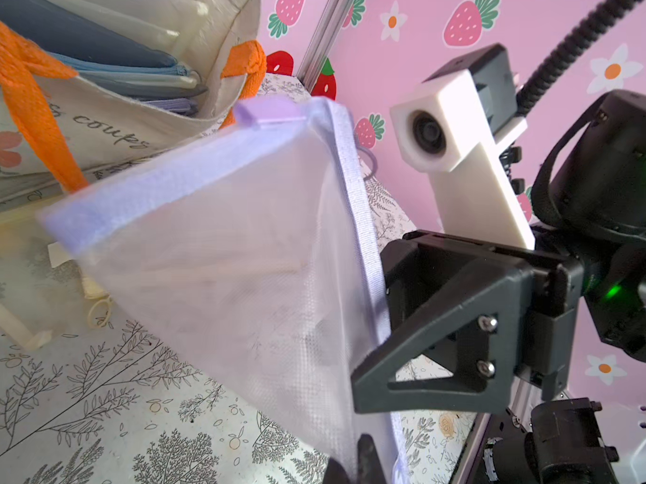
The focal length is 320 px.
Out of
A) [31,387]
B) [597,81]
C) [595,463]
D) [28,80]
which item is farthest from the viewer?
[597,81]

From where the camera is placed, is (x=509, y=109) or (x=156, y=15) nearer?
(x=509, y=109)

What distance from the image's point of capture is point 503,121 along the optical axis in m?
0.13

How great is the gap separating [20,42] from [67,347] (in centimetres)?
20.8

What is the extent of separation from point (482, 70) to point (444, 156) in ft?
0.10

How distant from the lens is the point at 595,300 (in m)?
0.15

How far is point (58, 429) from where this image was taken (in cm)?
24.6

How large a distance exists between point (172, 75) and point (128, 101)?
0.14 meters

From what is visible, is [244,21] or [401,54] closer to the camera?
[244,21]

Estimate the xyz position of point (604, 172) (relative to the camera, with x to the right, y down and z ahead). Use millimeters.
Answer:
(126, -29, 131)

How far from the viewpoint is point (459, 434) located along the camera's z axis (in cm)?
39.3

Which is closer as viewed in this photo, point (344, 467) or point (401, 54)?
point (344, 467)

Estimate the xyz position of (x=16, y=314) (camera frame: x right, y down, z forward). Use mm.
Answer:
(-240, 55, 278)

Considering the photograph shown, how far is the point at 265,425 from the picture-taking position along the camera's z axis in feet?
0.99

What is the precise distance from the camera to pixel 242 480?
269mm

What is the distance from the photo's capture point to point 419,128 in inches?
5.21

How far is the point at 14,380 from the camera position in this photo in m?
0.25

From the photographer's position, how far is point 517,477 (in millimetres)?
336

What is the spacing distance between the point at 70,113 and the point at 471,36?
0.58 metres

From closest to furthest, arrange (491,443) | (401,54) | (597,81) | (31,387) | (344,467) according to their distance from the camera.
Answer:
(344,467) < (31,387) < (491,443) < (597,81) < (401,54)

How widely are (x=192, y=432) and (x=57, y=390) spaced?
10.3cm

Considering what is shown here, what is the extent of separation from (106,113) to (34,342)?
17.6cm

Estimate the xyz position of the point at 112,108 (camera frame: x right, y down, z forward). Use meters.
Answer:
(-0.134, -0.080, 0.230)
